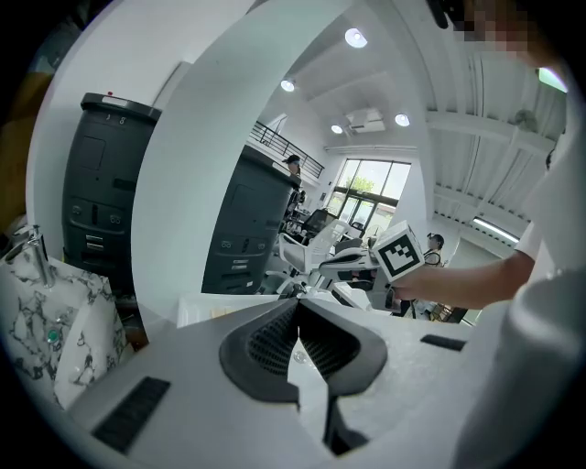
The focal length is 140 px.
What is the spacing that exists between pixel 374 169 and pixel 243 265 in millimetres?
6574

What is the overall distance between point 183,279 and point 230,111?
46.3cm

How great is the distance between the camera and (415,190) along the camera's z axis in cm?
369.6

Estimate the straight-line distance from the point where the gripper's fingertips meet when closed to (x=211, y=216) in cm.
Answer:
31.6

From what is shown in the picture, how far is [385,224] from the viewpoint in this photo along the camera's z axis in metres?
4.707

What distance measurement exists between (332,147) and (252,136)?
3854mm

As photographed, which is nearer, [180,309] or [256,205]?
[180,309]

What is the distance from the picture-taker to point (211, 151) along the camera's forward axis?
0.851ft

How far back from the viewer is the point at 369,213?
5.267 m

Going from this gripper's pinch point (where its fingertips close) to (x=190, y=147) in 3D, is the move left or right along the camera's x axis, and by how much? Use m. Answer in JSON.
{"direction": "left", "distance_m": 0.234}

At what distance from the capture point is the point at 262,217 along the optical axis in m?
0.764

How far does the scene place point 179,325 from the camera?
9.68 inches

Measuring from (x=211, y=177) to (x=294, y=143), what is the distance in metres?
6.474

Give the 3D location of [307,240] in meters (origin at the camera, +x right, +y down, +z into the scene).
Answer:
(0.165, 0.100, 1.797)

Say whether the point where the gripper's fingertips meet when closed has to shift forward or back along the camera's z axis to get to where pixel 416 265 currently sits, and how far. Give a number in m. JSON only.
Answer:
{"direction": "forward", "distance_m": 0.058}

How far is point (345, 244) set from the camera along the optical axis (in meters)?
1.462

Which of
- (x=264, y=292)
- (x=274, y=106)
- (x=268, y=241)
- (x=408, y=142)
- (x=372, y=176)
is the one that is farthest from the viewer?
(x=372, y=176)

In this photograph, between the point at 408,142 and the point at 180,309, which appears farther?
the point at 408,142

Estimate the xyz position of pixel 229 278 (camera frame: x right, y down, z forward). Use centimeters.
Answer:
(-38.9, 27.6, 75.9)

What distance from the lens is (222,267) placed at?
27.50 inches

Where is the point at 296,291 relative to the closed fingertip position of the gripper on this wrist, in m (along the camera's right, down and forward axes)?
(-0.002, 0.155, 0.356)

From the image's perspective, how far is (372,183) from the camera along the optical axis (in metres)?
5.299

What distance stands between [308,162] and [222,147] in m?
6.874

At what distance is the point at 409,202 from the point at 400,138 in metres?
2.474

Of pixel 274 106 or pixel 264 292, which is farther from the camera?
pixel 274 106

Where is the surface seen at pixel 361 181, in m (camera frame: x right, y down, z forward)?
(3.013, -2.313, 5.694)

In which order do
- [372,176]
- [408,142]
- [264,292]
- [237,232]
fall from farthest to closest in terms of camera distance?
[372,176] > [408,142] > [264,292] > [237,232]
